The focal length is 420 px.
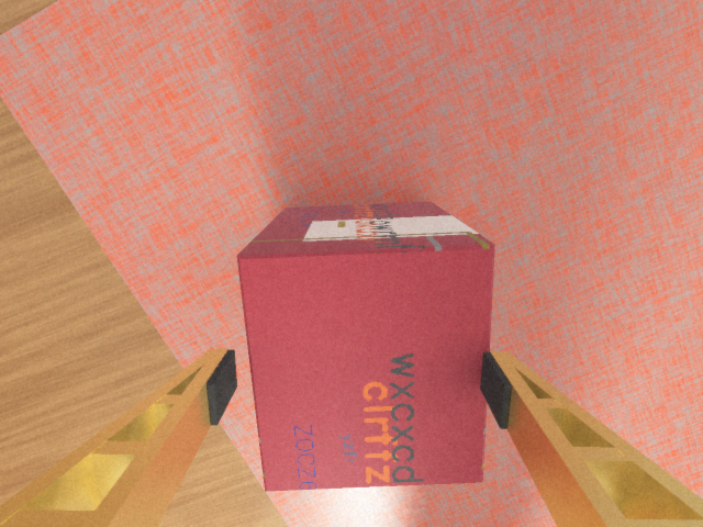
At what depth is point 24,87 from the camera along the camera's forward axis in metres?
0.169

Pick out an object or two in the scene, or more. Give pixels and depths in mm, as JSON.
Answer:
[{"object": "box", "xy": [368, 346], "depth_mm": 109}]

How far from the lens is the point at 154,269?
0.624 ft

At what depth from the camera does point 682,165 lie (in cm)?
18.0

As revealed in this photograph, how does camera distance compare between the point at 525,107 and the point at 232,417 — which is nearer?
the point at 525,107

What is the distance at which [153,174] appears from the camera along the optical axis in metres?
0.179

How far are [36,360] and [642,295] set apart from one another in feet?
0.946

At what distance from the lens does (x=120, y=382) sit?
0.206 metres

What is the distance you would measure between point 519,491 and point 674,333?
11.2cm

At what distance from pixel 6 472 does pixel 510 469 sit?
264 millimetres

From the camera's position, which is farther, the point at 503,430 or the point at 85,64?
the point at 503,430

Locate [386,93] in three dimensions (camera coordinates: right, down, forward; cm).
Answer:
(1.4, -6.9, 17.1)

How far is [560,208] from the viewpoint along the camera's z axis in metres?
0.184

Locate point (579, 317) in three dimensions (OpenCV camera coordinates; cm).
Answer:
(10.7, 2.6, 19.8)

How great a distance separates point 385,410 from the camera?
4.48 inches

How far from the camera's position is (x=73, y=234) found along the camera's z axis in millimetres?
186

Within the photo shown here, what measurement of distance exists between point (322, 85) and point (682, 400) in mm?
230

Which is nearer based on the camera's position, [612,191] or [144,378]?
[612,191]
